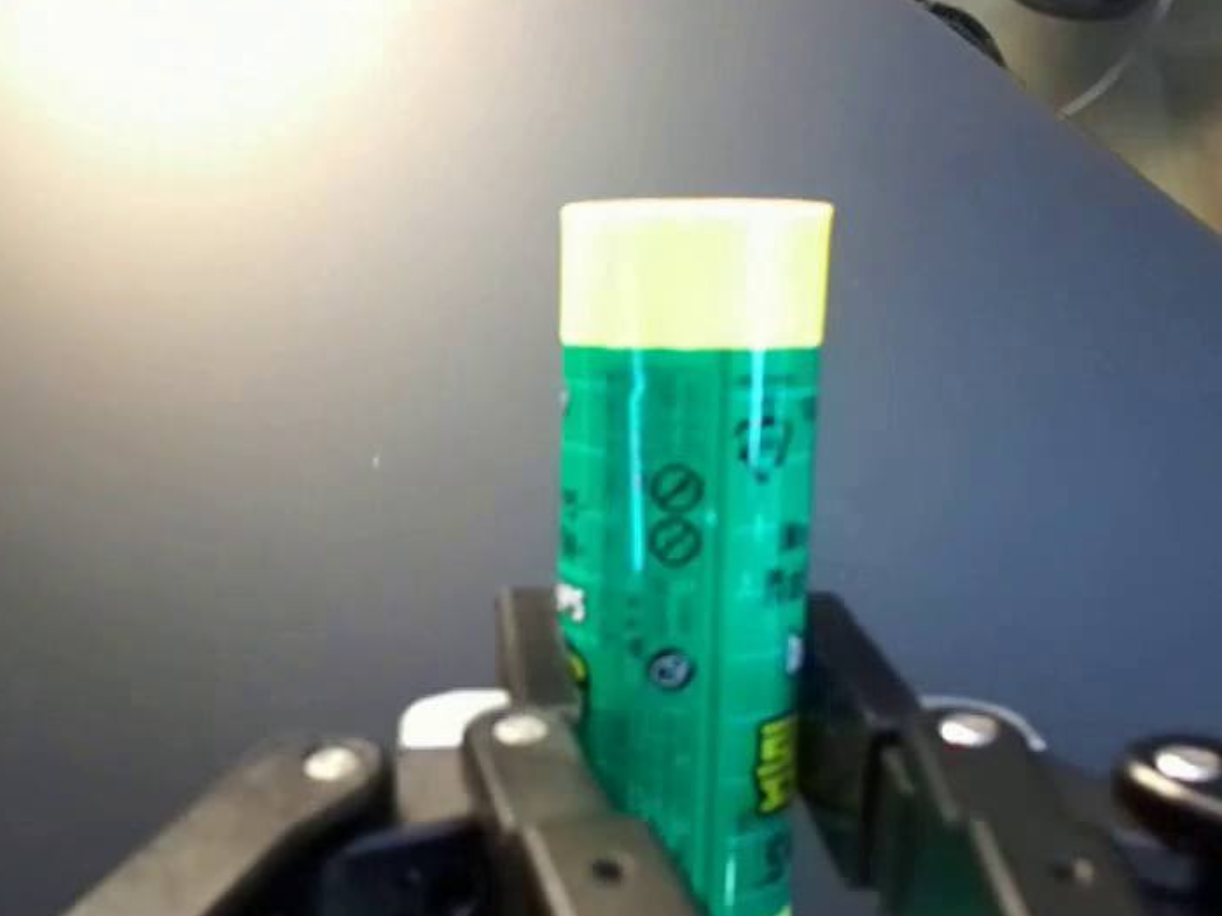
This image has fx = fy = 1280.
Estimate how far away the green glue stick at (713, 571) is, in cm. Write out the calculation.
Actual span ≈ 2.9 cm
Edges: (559, 569), (807, 573)
Apparent span = √((807 - 559)² + (573 - 569)²) = 248 px
Depth = focal length × actual span / apparent span = 1280 × 2.9 / 248 = 15.0 cm
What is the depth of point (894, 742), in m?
0.132
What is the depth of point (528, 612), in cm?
15.8
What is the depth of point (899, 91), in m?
0.404
